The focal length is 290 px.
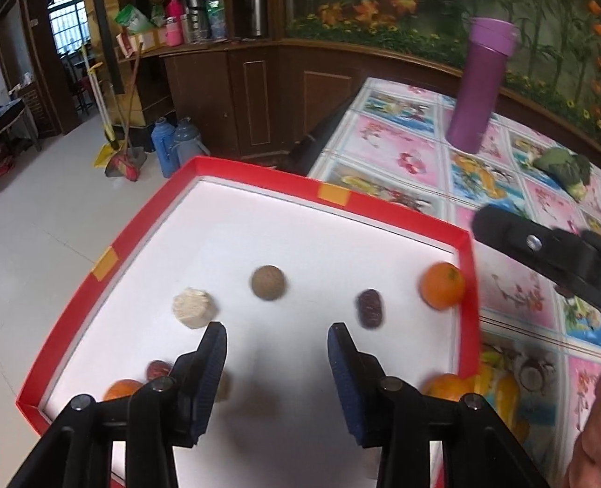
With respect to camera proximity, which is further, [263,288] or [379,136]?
[379,136]

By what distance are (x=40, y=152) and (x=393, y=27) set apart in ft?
11.404

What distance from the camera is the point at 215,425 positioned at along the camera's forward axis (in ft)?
0.437

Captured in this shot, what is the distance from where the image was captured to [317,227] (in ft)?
0.778

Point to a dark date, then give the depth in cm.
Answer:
(370,308), 17.6 cm

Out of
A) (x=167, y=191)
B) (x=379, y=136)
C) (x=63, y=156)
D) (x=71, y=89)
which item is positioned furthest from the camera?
(x=71, y=89)

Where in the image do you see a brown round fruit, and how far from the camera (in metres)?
[268, 283], 0.179 metres

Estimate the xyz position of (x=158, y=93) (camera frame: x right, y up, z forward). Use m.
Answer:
(-0.955, 1.058, 1.618)

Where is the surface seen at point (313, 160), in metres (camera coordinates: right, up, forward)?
(0.015, 0.093, 0.312)

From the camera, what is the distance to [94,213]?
138.3cm

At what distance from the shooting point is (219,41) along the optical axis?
1142mm

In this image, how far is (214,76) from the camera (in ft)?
3.875

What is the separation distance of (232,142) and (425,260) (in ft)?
4.726

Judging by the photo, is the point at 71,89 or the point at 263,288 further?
the point at 71,89

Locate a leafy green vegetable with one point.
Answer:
(564, 168)

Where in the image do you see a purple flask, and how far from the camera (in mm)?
[481, 84], 298 mm

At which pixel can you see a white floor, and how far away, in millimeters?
(420, 343), 177 millimeters

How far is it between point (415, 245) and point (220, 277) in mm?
162

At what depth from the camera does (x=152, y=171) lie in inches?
64.73

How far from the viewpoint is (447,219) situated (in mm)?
272

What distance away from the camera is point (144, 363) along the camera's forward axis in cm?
15.1

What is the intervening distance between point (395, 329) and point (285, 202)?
0.141 m
